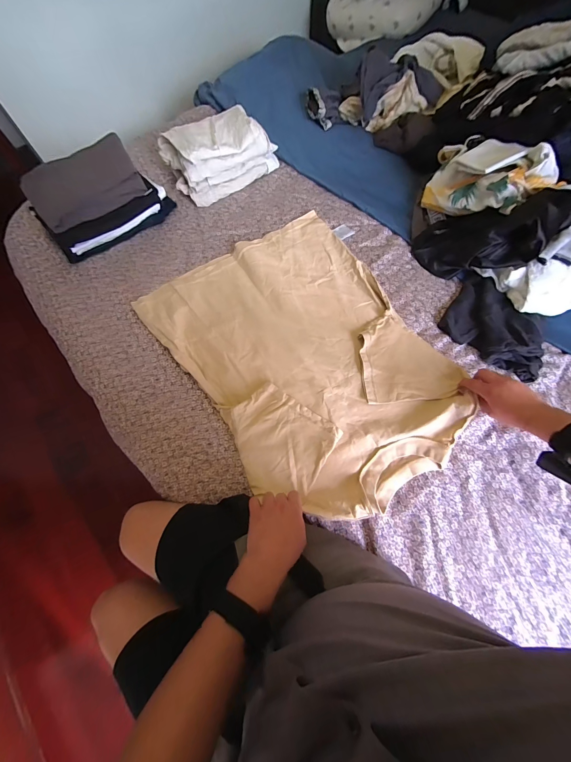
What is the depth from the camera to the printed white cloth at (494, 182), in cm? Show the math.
Edge pixels: (423, 191), (567, 186)
Actual span across the view ≈ 34.2 cm
Apparent span = √((567 - 423)² + (191 - 186)²) = 144 px
Focal length ≈ 280 px
Depth = focal length · actual span / apparent span = 280 · 34.2 / 144 = 66.5 cm
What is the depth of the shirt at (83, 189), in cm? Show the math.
Edge pixels: (31, 206), (132, 161)
Actual span across the view ≈ 26.4 cm
Apparent span = √((132 - 31)² + (206 - 161)²) = 111 px
Depth = focal length · actual span / apparent span = 280 · 26.4 / 111 = 66.6 cm
